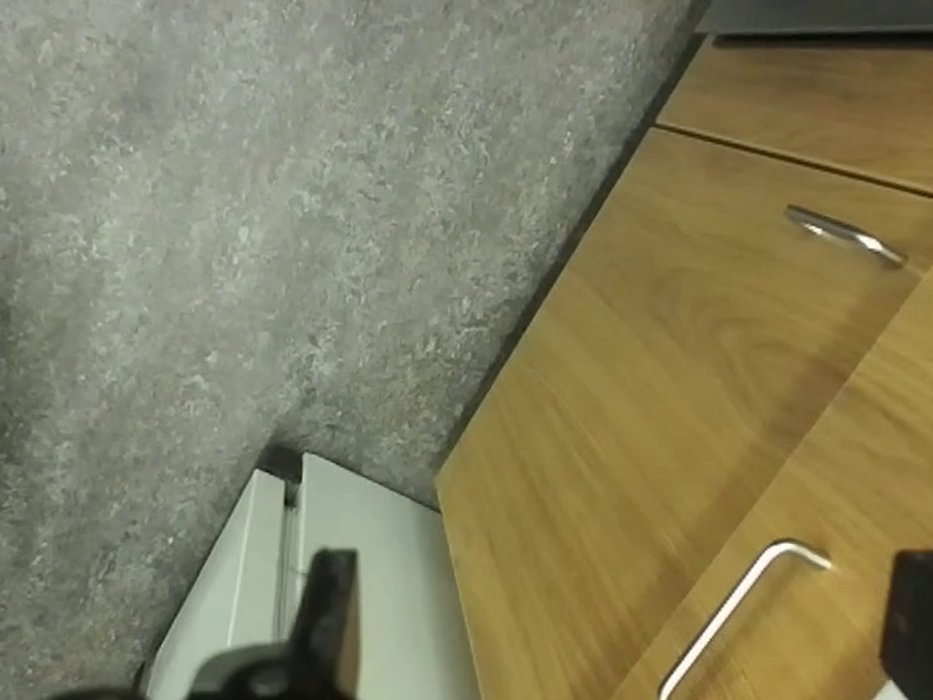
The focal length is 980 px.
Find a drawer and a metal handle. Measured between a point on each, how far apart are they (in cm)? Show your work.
Drawer: pixel (711, 318), depth ~ 69.4 cm
Metal handle: pixel (835, 231), depth ~ 54.5 cm
Difference in the image plane ~ 3.7 cm
Depth difference = 69.4 - 54.5 = 14.9 cm
Distance = sqrt(difference in the image plane**2 + depth difference**2) = sqrt(3.7**2 + 14.9**2) = 15.4 cm
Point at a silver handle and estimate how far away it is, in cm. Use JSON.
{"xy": [788, 547], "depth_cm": 46.8}
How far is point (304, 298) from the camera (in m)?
1.171
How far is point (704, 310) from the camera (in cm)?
70.9
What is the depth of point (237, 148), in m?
1.103
